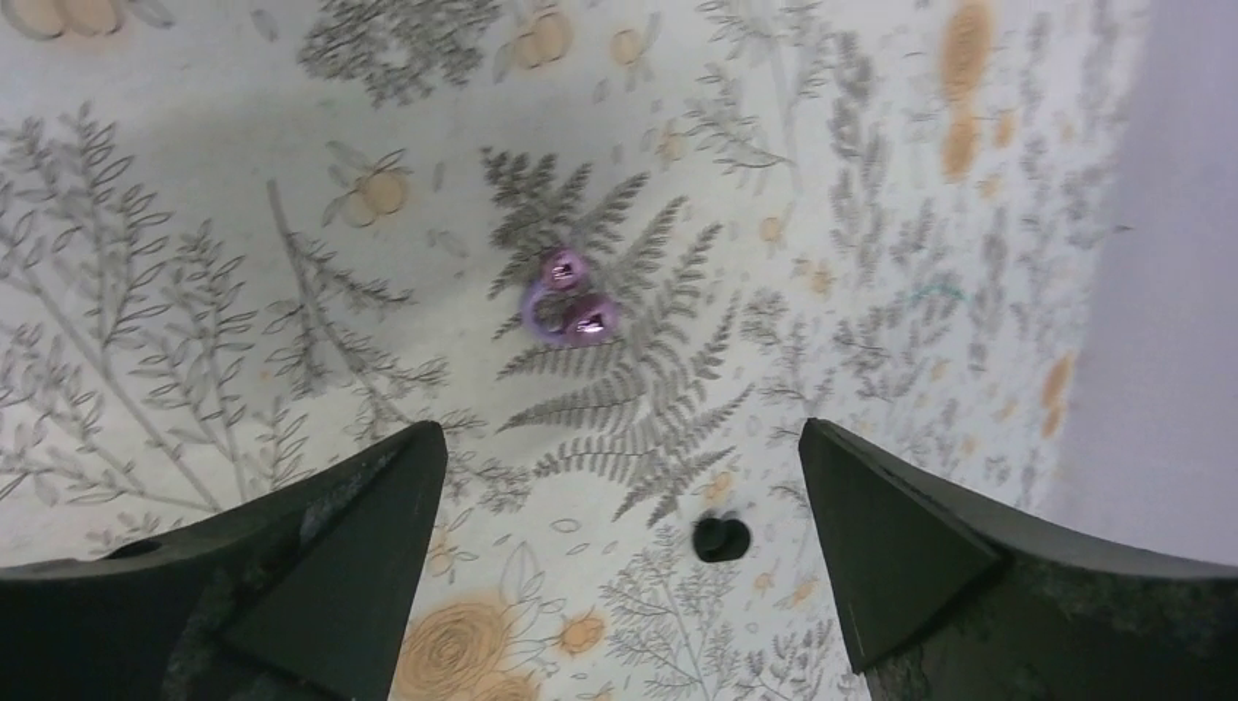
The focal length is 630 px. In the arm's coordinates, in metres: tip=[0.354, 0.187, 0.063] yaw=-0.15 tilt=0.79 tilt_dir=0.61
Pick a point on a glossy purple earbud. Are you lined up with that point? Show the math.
Glossy purple earbud: pixel (590, 317)
Going straight down, the gripper lands at: (514, 364)
Offset right in the image ≈ 0.019 m
Offset up in the image ≈ 0.015 m
Image right, in the arm's axes = (cos(yaw), sin(yaw)) = (cos(-0.15), sin(-0.15)) = (0.989, -0.149)
Image up, in the arm's axes = (-sin(yaw), cos(yaw)) = (0.149, 0.989)
Move = offset right × image right + offset up × image up = 0.019 × (0.989, -0.149) + 0.015 × (0.149, 0.989) = (0.021, 0.012) m
Goal = tip + move = (0.354, 0.187) + (0.021, 0.012) = (0.375, 0.199) m
Distance to move = √(0.021² + 0.012²) = 0.024 m
Lined up (within 0.02 m)? 0.024 ≥ 0.02, so no
